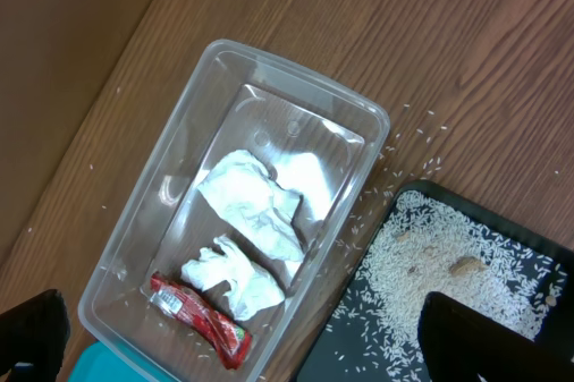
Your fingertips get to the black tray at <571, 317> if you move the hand 0.30 m right, 0.18 m down and 0.18 m forward.
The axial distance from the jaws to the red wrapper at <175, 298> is 0.25 m.
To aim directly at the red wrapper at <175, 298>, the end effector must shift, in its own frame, down.
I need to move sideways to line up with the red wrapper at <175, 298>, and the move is 0.08 m left.
